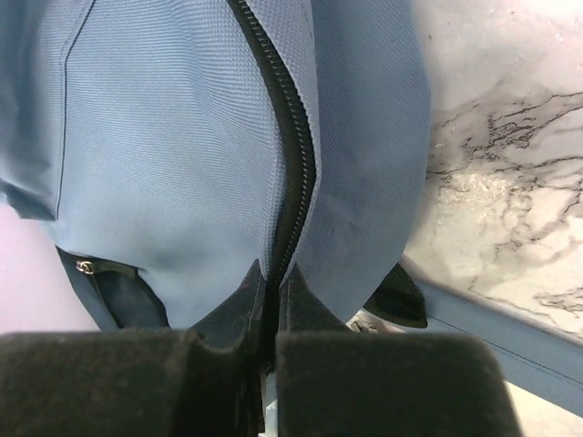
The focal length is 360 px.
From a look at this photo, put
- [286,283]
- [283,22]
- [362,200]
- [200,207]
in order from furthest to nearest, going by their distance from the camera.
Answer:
[200,207] → [362,200] → [286,283] → [283,22]

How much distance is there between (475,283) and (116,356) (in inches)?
8.06

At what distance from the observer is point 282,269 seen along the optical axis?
108 millimetres

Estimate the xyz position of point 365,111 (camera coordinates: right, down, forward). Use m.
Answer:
(0.026, -0.040, 0.132)

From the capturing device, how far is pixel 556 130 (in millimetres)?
147

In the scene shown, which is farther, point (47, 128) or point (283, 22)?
point (47, 128)

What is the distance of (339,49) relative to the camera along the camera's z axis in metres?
0.123

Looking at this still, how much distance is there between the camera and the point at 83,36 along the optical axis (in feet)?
0.522

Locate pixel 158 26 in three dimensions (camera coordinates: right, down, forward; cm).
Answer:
(-5.2, -7.5, 13.6)

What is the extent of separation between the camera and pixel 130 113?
0.168 m

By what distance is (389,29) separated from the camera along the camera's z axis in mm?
125

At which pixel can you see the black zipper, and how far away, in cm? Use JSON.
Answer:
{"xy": [290, 137], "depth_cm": 9.4}

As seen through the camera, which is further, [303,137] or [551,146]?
[551,146]

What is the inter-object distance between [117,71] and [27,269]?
2.304 ft

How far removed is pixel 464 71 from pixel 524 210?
71 millimetres

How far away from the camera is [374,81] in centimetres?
12.9

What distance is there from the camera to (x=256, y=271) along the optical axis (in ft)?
0.407
